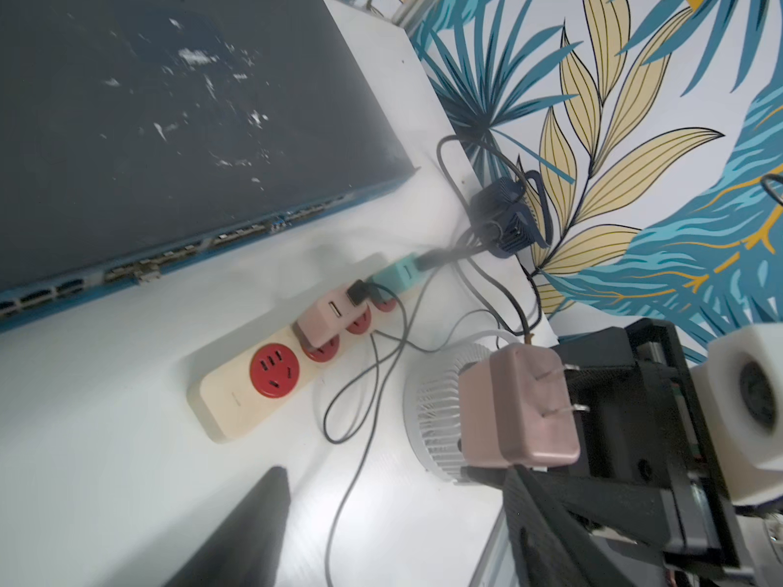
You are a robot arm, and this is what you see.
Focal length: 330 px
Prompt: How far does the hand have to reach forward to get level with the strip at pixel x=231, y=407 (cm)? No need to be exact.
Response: Approx. 10 centimetres.

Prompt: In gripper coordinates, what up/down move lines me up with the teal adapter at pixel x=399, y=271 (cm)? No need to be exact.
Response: Down: 3 centimetres.

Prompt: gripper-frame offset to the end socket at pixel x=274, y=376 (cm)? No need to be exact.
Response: Left: 9 centimetres, then down: 7 centimetres, then forward: 12 centimetres.

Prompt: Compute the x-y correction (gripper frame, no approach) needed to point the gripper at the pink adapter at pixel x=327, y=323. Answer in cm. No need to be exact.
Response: Left: 5 centimetres, then down: 3 centimetres.

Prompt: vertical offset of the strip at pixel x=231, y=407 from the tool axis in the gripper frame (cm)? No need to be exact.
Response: Down: 7 centimetres.

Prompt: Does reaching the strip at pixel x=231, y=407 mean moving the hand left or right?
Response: Left.

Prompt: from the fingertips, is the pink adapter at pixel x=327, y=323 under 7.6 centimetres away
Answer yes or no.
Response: No.

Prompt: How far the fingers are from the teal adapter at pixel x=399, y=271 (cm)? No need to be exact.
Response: Approx. 21 centimetres.

